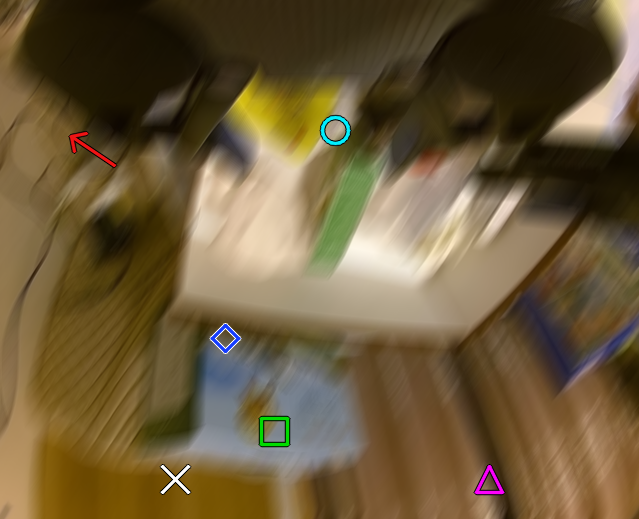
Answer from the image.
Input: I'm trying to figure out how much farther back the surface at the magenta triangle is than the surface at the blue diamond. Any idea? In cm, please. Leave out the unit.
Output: 61.6
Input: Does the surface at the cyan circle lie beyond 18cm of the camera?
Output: yes
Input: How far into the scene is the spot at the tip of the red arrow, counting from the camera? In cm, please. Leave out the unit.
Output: 45.7
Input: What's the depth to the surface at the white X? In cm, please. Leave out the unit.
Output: 35.8
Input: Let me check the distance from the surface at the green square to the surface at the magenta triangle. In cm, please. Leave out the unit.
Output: 128.6
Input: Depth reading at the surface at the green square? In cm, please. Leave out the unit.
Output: 28.3
